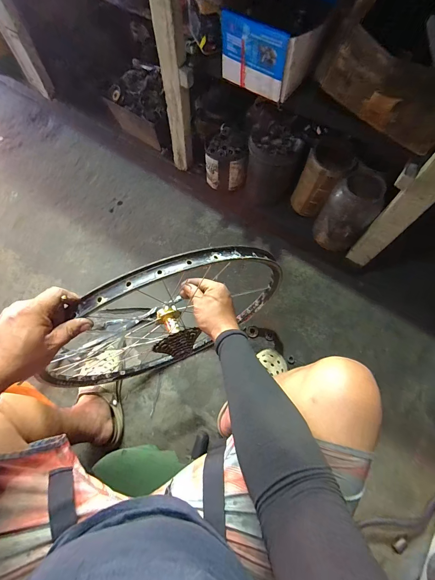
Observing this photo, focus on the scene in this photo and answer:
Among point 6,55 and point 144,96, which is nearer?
point 144,96

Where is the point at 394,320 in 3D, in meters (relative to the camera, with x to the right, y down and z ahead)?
(0.597, 0.101, 0.949)

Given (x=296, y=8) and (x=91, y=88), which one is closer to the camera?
(x=296, y=8)

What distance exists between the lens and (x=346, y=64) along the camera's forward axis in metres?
0.563

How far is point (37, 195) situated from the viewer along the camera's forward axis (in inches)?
45.17

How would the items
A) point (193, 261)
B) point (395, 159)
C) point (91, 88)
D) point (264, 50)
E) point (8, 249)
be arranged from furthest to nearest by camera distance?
1. point (91, 88)
2. point (8, 249)
3. point (395, 159)
4. point (264, 50)
5. point (193, 261)

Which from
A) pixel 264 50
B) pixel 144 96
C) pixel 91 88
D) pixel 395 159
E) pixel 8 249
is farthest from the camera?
pixel 91 88

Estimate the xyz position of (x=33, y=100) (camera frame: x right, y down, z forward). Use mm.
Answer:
(-895, -919, 1369)

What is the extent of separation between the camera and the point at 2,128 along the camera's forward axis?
52.13 inches

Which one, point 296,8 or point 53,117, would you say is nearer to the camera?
point 296,8

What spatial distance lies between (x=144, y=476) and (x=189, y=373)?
0.371 metres

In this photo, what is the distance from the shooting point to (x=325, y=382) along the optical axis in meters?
0.411

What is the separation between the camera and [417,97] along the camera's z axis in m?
0.542

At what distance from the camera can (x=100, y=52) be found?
1122mm

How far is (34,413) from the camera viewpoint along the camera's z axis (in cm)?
52.4

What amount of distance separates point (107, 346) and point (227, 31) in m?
0.914

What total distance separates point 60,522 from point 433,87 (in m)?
0.931

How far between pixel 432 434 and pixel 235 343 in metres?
0.815

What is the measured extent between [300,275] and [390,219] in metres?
0.367

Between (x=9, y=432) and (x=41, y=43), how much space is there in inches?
58.40

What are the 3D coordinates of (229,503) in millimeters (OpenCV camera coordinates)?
(17, 302, 399)

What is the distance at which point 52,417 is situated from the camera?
0.567 m

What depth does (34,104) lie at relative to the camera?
1366 mm
